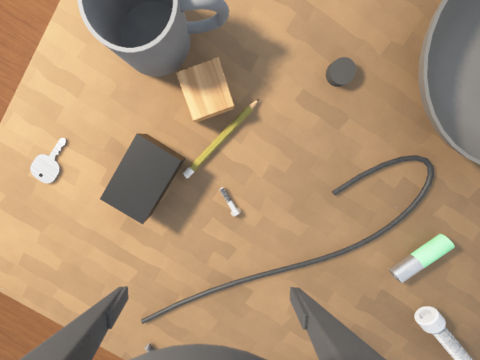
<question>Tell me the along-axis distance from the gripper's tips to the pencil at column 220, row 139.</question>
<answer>0.150m or so.</answer>
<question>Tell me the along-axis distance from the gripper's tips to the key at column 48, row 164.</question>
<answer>0.155m or so.</answer>
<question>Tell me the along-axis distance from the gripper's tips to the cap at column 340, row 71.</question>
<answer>0.143m or so.</answer>
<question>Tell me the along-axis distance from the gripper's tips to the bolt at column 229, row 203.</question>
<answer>0.149m or so.</answer>
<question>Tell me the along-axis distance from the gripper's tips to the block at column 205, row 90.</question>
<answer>0.127m or so.</answer>
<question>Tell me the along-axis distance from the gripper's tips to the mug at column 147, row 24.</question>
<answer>0.153m or so.</answer>
